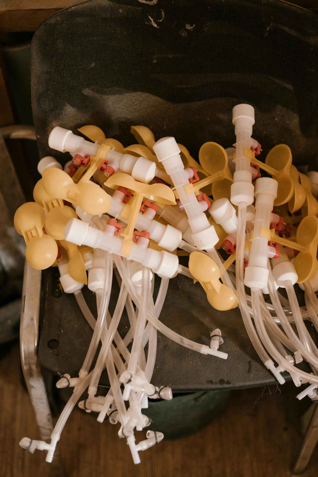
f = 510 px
The yellow plastic clip located at (137, 202) width?
Answer:
9.9 centimeters wide.
Depth of the white plastic connector located at (187, 200) from the viewer?
Answer:
71.2 centimeters, roughly.
Looking at this picture, how long is the white plastic cylinder located at (116, 246)?
Answer:
close to 16.0 centimeters
Whats the length of the white plastic connector located at (187, 200)
Answer:
16.6 centimeters, roughly.
What's the distance from my viewpoint to the yellow plastic clip located at (137, 202)?
Answer:
Somewhere near 69.8 centimeters.
Report the depth value at the white plastic cylinder located at (116, 246).
Answer:
Roughly 68.5 centimeters.
